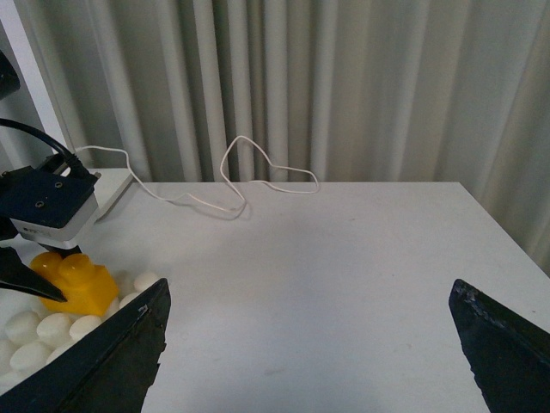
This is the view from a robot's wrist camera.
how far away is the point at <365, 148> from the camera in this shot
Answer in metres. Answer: 0.626 metres
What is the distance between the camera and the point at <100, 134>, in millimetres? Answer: 624 millimetres
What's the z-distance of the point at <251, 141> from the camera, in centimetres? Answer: 58.4 centimetres
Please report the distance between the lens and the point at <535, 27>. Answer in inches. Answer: 18.2 inches
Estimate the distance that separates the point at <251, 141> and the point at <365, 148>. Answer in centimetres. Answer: 21.0 centimetres
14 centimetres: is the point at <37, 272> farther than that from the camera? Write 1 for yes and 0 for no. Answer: 1
